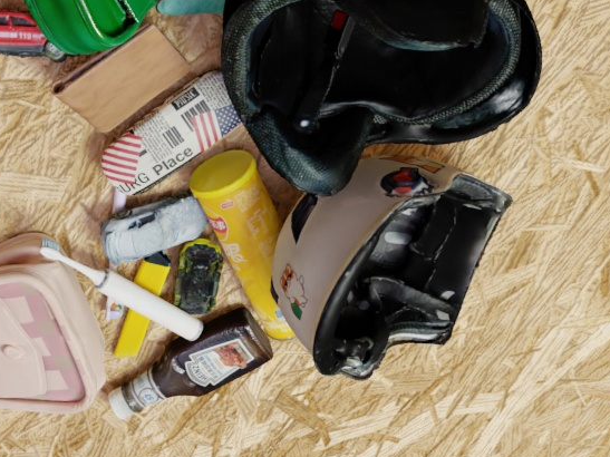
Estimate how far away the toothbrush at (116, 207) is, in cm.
109.6
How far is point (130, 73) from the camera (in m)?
0.96
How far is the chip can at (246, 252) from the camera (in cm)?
108.3
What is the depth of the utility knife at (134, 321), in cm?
114.3
